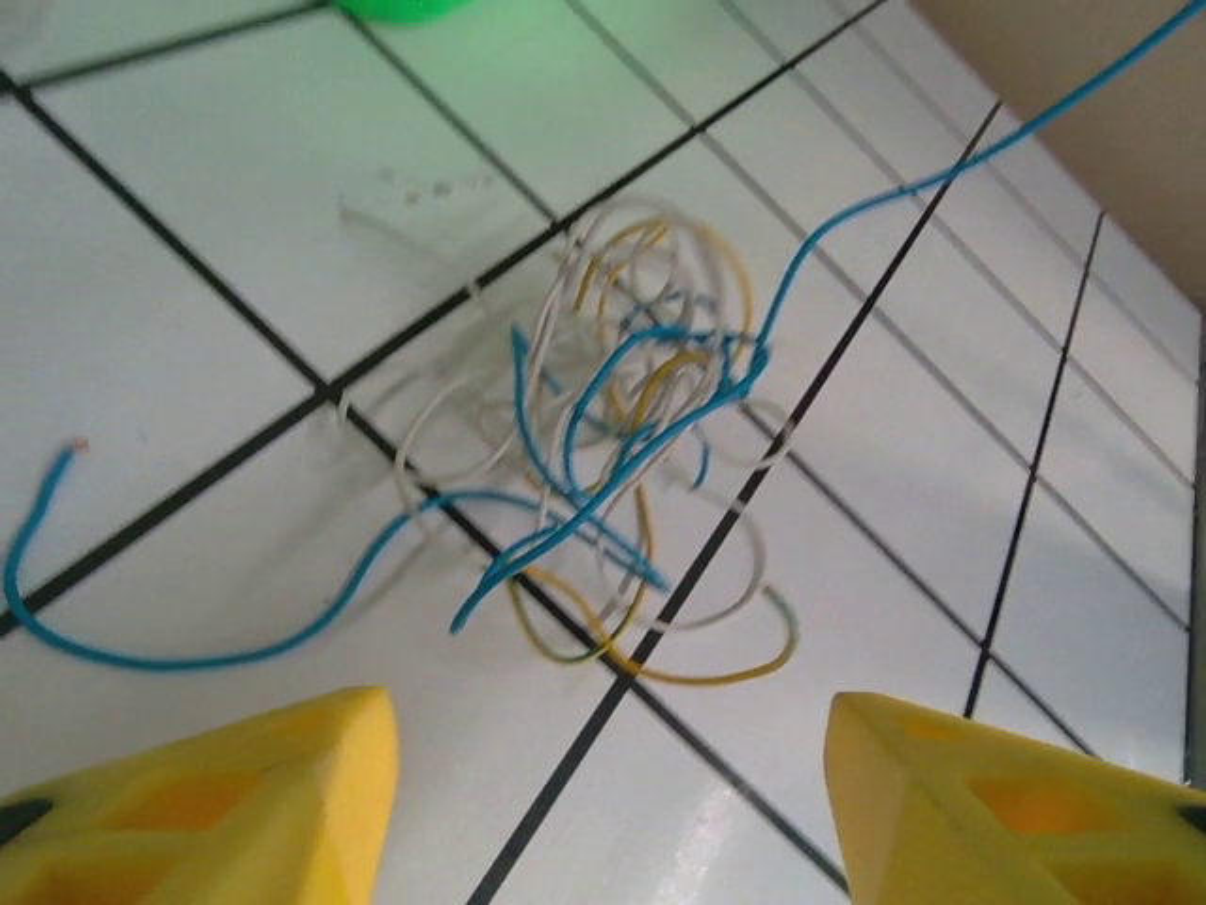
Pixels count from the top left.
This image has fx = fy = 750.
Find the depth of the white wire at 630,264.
The camera sees the white wire at 630,264 at a depth of 248 millimetres.
